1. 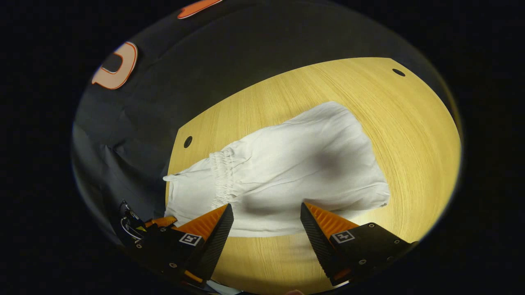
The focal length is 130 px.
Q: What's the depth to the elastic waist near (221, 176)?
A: 24.6cm.
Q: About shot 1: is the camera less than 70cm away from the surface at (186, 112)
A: Yes.
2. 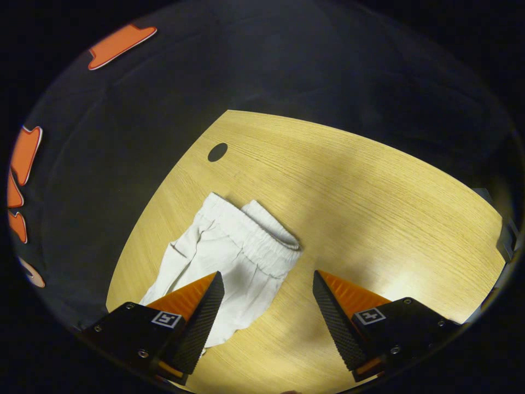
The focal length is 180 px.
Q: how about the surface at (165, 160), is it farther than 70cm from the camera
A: No.
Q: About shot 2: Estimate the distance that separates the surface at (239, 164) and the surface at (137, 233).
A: 39.6cm.
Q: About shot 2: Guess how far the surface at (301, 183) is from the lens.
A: 24.5cm.
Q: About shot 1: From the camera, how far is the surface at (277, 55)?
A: 30.4cm.
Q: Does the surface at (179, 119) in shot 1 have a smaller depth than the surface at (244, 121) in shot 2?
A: No.
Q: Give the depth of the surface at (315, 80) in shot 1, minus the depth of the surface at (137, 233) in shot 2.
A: -10.4cm.
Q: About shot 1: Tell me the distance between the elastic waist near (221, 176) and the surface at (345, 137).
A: 23.4cm.
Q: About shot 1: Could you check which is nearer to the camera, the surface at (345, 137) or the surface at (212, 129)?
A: The surface at (345, 137).
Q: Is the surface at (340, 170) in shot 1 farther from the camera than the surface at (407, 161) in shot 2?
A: No.
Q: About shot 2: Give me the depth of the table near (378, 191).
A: 18.6cm.
